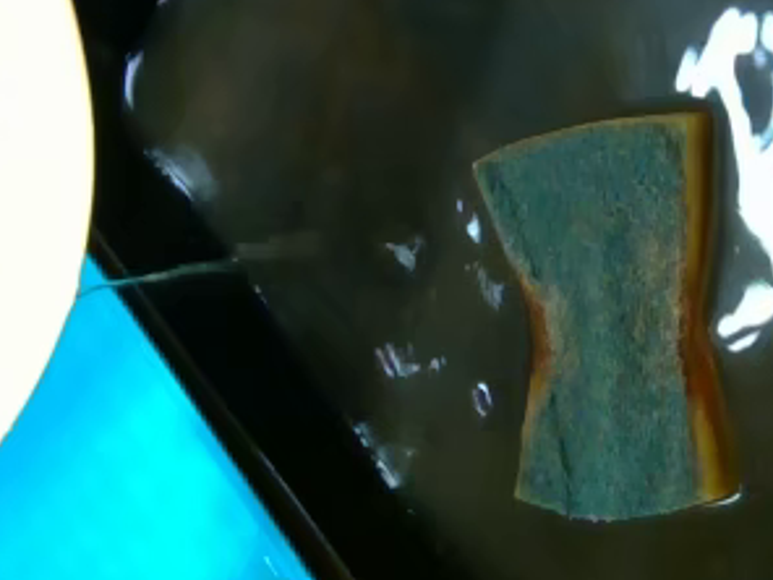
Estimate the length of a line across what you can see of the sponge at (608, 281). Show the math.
Real size ≈ 9.2 cm
Edge pixels: (589, 124), (638, 515)
Size in pixels = √((638 − 589)² + (515 − 124)²) = 394 px
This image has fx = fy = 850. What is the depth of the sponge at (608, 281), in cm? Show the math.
Depth = focal length × real size ÷ size in pixels = 850 × 9.2 ÷ 394 = 19.8 cm
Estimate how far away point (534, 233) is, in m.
0.20
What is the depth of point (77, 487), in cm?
31.6
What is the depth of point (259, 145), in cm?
24.9
